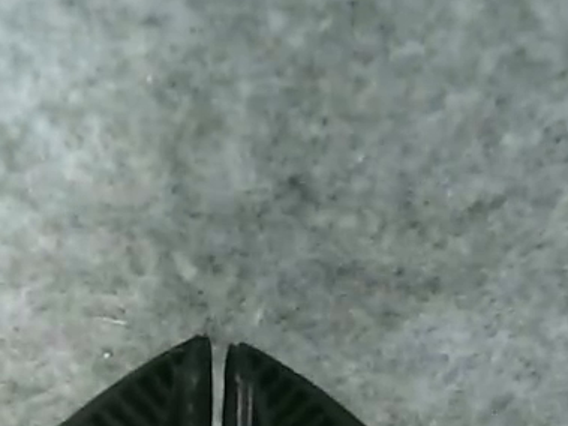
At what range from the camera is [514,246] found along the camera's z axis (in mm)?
118

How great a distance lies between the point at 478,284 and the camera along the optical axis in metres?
0.121

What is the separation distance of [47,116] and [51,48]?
11 mm

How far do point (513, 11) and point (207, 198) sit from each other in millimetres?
56

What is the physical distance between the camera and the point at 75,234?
0.386ft

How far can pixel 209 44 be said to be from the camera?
106 millimetres

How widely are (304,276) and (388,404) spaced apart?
0.106 ft

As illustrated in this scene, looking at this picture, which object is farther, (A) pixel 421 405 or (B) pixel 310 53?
(A) pixel 421 405

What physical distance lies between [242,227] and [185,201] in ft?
0.035

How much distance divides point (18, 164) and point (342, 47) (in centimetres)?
5.6

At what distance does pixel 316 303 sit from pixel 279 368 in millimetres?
14

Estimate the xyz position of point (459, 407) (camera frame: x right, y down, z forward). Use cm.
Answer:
(3.4, 3.8, 13.0)

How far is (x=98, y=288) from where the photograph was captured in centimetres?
12.1

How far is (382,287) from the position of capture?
0.121 m

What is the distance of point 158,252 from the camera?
11.9 cm

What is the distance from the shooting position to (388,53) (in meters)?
0.107

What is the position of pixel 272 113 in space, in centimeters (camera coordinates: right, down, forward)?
(-0.2, -1.6, 11.0)

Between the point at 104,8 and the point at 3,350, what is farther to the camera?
the point at 3,350

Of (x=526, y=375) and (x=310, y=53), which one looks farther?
(x=526, y=375)

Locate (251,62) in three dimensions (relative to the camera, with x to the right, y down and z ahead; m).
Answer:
(-0.005, -0.024, 0.107)

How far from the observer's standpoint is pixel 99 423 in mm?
99
